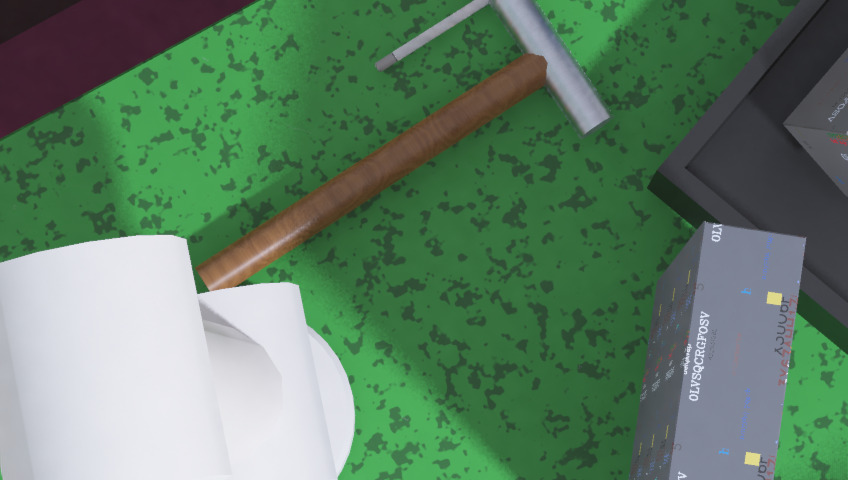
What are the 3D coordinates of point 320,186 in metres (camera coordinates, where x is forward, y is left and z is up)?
(1.686, 0.068, 0.035)

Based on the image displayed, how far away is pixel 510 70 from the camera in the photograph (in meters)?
1.689

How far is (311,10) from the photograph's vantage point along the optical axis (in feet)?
5.636

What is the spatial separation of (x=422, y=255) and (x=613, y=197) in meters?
0.132

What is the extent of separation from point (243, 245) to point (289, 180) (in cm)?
6.0

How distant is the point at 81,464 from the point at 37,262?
0.317ft

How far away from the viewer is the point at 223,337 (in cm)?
137.5

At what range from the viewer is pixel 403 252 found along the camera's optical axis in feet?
5.565

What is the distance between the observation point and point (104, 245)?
1.207 m

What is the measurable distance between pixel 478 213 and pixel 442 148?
0.050 m

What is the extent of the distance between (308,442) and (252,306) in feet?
0.278

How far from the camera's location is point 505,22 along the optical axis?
1.698m

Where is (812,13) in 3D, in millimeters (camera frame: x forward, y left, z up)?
(1641, -248, 144)

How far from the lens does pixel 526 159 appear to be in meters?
1.705

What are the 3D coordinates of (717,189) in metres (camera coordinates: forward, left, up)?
(1.699, -0.194, 0.033)

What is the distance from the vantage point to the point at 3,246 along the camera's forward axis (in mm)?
1697

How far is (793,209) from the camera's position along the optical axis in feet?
5.569

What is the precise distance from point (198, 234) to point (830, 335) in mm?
419
